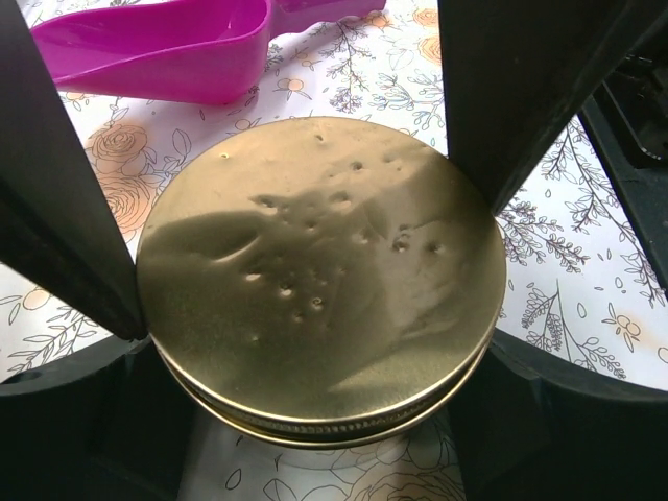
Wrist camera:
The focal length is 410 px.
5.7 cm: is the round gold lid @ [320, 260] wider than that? yes
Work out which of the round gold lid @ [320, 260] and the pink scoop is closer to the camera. the round gold lid
